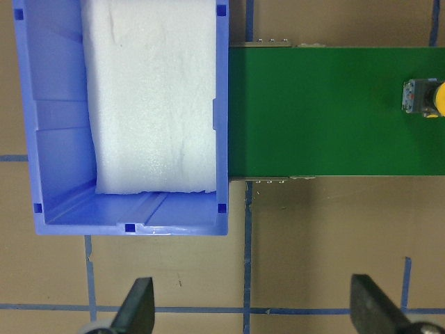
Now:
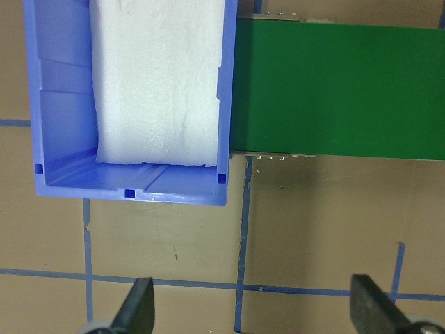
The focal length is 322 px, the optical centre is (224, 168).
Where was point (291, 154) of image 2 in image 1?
[291, 177]
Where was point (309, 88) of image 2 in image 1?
[304, 111]
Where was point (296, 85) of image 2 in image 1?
[291, 109]
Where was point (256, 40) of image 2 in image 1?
[249, 67]
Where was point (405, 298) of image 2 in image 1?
[415, 313]
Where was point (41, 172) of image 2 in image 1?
[40, 211]
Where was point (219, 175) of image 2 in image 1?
[219, 205]
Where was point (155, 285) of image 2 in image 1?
[160, 312]
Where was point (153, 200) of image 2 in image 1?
[154, 233]
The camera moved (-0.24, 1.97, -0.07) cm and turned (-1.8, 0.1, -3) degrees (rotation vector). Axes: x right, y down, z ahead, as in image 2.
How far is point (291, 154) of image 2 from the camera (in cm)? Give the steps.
Match in image 1: (291, 177)
Lens distortion: small
Without the rotation = (291, 177) rotated by (1.8, -0.1, 3) degrees = (290, 170)
Shift in y = 170 - 154 = 16 px
Pixels from centre = 170 - 168 = 2 px
Depth = (focal length * move down - pixels from centre * move ahead) / shift = (322 * 1.97 - 2 * (-0.07)) / 16 = (634.34 - (-0.14)) / 16 = 634.48 / 16 = 39.7 cm
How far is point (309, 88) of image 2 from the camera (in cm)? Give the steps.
Match in image 1: (304, 111)
Lens distortion: small
Without the rotation = (304, 111) rotated by (1.8, -0.1, 3) degrees = (307, 105)
Shift in y = 105 - 88 = 17 px
Pixels from centre = 105 - 168 = -63 px
Depth = (focal length * move down - pixels from centre * move ahead) / shift = (322 * 1.97 - (-63) * (-0.07)) / 17 = (634.34 - 4.41) / 17 = 629.93 / 17 = 37.1 cm
